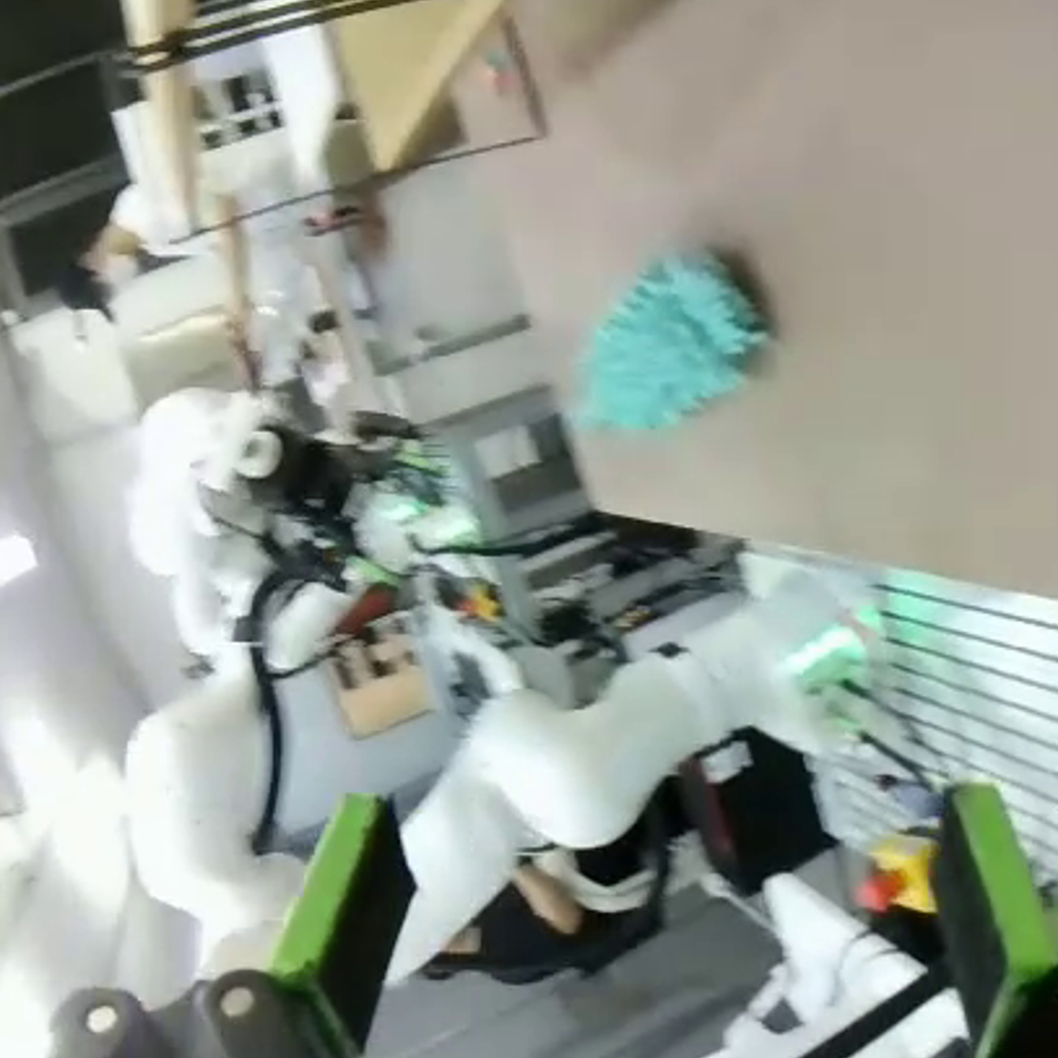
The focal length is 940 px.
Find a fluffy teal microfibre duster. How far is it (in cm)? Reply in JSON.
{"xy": [674, 344], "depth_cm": 68.8}
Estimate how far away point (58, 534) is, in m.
3.83
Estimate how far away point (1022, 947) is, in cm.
9.7
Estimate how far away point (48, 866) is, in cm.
260.0
